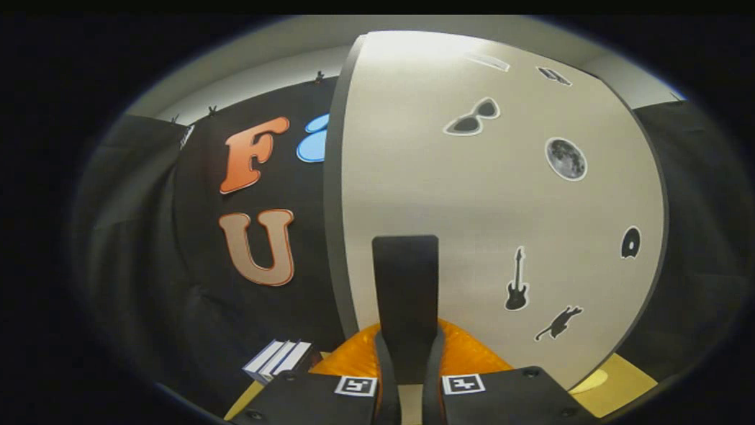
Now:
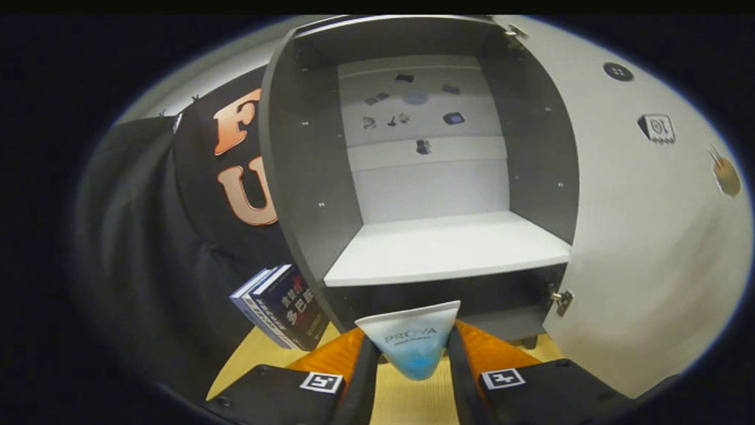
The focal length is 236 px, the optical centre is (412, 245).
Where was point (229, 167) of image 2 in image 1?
[234, 212]
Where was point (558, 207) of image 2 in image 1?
hidden
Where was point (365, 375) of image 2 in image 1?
on the gripper
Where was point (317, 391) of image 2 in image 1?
on the gripper
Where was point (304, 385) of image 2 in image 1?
on the gripper
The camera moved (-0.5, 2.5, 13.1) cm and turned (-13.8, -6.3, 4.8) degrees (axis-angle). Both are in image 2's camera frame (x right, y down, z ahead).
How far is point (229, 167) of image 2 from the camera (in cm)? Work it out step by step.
In image 1: (234, 212)
Lens distortion: too large to triangulate
Estimated depth ~ 49.0 cm
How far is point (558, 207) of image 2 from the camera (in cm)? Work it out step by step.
In image 1: hidden, so can't triangulate
Estimated depth ~ 33.0 cm
